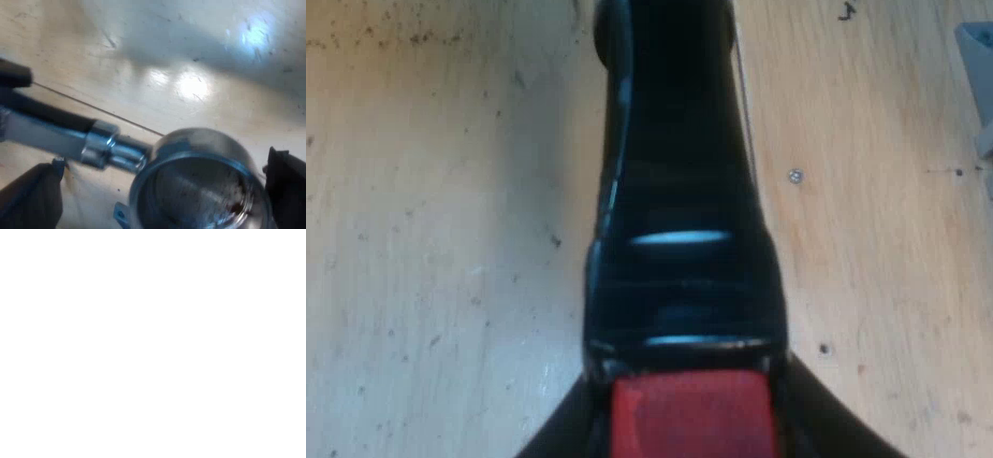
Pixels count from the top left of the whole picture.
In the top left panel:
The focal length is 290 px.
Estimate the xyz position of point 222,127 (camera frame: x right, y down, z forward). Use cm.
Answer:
(6.0, 0.7, 26.8)

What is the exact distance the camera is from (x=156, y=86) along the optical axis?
0.282 m

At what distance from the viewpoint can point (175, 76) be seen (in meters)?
0.271

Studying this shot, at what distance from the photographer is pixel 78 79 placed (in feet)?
1.032

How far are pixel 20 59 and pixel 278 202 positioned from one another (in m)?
0.325

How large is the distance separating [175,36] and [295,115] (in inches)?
4.77

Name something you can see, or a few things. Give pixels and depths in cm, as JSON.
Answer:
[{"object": "holder", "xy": [102, 143], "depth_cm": 13.9}]

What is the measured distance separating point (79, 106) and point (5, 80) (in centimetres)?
16.4

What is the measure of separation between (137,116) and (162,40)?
0.269 feet

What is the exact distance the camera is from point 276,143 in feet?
0.831

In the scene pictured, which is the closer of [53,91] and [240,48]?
[240,48]

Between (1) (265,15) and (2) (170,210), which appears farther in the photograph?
(1) (265,15)

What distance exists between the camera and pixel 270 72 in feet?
0.783

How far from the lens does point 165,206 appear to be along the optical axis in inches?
4.81

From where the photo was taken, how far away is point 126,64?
287 millimetres

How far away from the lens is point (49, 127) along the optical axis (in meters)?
0.145

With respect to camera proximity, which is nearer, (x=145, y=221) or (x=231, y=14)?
(x=145, y=221)

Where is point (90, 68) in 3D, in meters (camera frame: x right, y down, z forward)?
(-0.069, -0.053, 0.305)
